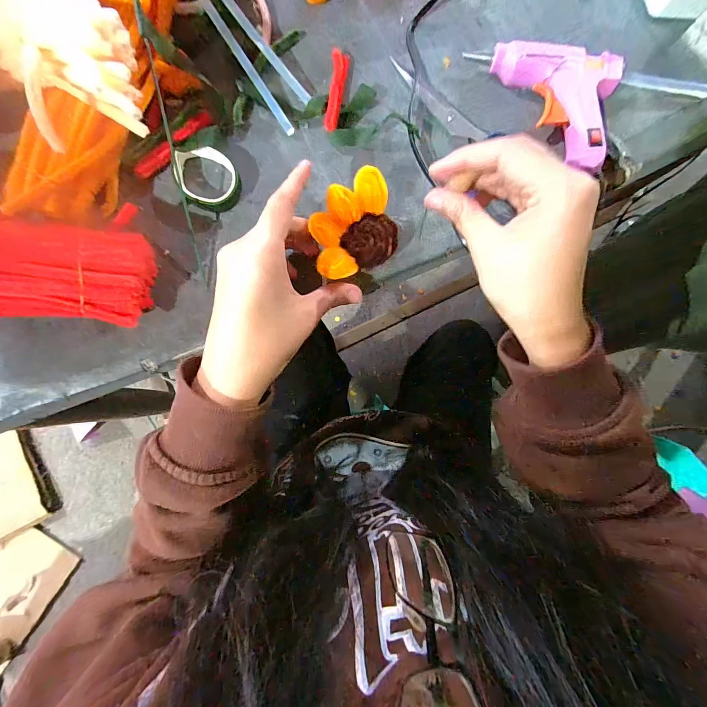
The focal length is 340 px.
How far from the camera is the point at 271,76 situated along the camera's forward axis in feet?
0.912

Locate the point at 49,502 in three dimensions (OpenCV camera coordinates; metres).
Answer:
(-0.838, 0.412, 0.929)

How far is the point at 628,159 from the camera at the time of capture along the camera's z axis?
0.915 feet

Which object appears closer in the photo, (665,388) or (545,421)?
(545,421)

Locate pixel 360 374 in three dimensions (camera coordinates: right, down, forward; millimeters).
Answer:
(22, 64, 1016)

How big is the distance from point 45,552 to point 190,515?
1086mm

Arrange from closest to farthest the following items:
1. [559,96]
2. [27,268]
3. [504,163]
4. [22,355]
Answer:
[504,163]
[27,268]
[22,355]
[559,96]

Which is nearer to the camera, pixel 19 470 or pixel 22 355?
pixel 22 355

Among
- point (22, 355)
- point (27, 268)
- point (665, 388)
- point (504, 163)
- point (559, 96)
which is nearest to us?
point (504, 163)

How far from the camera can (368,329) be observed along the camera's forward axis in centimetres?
92.3

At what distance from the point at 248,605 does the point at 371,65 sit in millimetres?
429

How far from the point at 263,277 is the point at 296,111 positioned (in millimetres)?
175

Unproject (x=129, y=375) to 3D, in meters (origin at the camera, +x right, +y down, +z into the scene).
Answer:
(-0.166, 0.016, 0.250)

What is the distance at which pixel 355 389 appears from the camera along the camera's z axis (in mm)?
1009

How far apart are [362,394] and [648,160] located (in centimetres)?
81.8

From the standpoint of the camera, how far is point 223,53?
0.893 feet

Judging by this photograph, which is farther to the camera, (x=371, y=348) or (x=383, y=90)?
(x=371, y=348)

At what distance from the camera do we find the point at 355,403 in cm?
100.6

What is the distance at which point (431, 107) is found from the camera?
0.285 metres

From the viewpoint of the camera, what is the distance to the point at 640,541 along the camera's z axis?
0.239 m

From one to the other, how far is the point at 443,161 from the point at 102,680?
349 millimetres

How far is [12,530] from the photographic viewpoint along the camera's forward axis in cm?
95.3

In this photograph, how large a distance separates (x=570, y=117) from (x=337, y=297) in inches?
9.24
